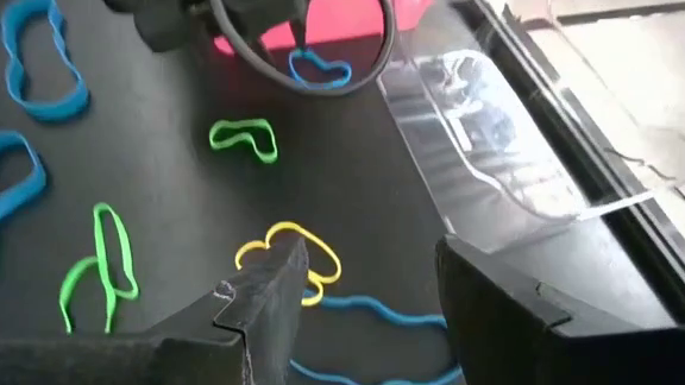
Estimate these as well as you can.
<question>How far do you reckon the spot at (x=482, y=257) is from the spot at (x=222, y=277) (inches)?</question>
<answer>Approximately 9.7 in.</answer>
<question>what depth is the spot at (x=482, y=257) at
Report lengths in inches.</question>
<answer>Approximately 3.4 in.</answer>
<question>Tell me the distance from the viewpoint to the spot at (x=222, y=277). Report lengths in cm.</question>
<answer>Approximately 29.6 cm.</answer>
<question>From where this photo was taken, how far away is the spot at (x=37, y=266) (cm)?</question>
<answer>Approximately 28.1 cm.</answer>
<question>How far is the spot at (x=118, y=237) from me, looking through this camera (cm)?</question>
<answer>Approximately 29.9 cm.</answer>
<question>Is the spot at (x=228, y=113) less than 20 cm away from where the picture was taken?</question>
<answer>No.</answer>
